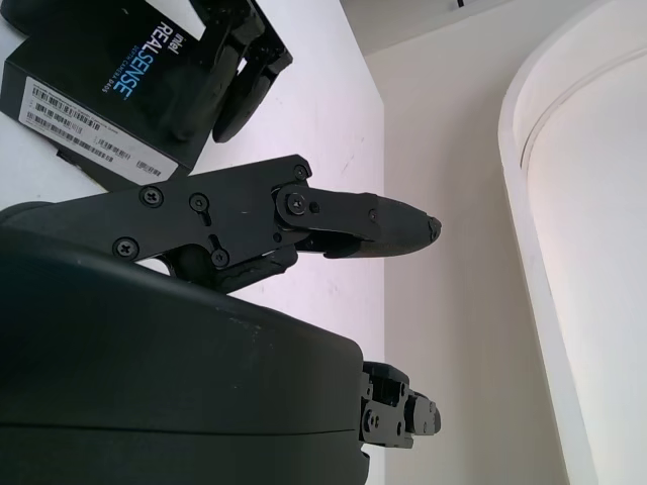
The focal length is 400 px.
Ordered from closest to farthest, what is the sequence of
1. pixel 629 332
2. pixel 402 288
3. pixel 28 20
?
pixel 28 20
pixel 629 332
pixel 402 288

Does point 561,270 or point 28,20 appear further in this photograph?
point 561,270

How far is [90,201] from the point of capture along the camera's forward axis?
67mm

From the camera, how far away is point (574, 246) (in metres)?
0.646

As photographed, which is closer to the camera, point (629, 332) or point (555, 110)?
point (629, 332)

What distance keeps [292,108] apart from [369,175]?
0.938ft

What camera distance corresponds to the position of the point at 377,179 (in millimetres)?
835

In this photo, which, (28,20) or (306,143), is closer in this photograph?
(28,20)

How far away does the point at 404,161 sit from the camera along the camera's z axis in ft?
2.864

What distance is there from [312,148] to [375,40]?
0.708 metres

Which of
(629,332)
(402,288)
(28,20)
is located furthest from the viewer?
(402,288)

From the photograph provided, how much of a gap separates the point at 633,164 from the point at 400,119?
0.467m

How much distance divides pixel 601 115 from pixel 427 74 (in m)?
0.395

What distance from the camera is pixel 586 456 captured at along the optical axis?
39.4 cm

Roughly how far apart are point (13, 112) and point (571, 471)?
0.539 meters

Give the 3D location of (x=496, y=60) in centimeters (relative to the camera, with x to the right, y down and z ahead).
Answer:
(37.0, -41.2, 88.4)

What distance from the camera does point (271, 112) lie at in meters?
0.484

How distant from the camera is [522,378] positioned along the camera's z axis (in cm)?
58.8

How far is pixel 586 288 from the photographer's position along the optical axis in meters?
0.610

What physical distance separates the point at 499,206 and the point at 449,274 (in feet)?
0.515

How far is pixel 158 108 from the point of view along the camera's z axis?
0.234m

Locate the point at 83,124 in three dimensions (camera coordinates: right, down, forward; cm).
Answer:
(-13.7, -6.5, 21.6)

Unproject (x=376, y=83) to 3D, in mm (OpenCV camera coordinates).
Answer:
(116, -417, 1032)
